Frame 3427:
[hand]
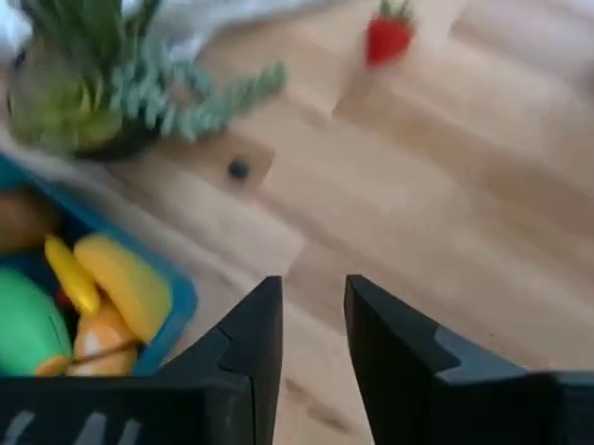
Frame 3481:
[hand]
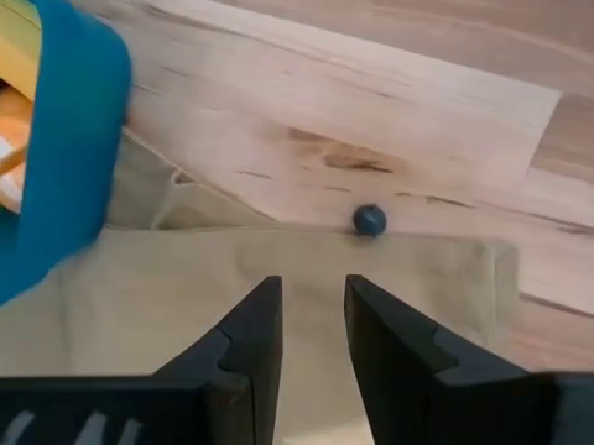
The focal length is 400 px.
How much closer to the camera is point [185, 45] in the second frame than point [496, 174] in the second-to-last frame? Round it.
0.09m
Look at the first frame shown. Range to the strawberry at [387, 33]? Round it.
0.27m
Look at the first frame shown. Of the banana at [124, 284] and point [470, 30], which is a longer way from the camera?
point [470, 30]
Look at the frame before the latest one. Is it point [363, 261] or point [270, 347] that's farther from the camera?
point [363, 261]
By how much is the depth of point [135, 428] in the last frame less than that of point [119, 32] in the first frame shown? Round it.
0.20m
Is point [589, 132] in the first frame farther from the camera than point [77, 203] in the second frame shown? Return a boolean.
true
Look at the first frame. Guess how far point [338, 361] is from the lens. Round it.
0.27m
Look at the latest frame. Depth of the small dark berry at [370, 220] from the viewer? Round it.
0.18m
